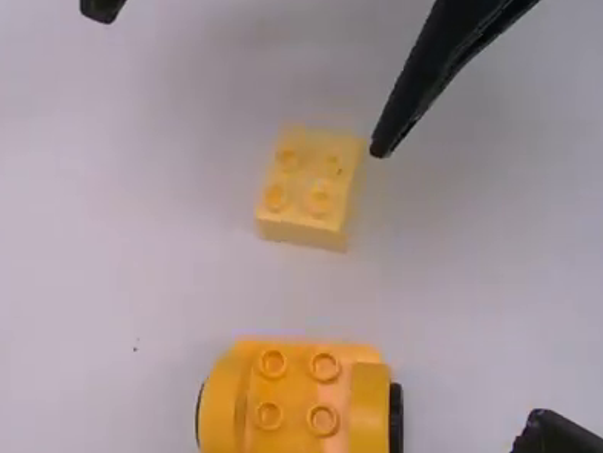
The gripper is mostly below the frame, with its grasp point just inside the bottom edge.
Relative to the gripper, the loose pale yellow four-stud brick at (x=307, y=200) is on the right.
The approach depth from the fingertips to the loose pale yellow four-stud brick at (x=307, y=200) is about 0.123m.
